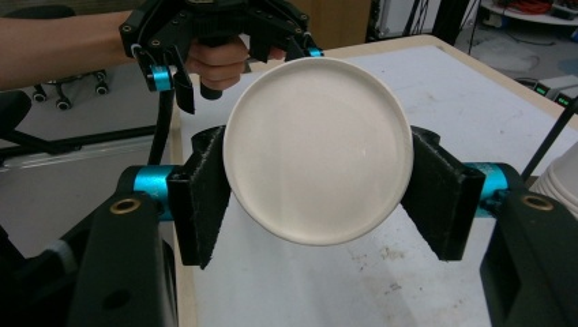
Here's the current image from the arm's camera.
The distance from the camera to the surface at (214, 119) is 44 cm.
Given the surface at (187, 79) and the surface at (48, 145), the farther one from the lens is the surface at (48, 145).
Depth comparison of the surface at (556, 91) and the surface at (514, 214): the farther is the surface at (556, 91).
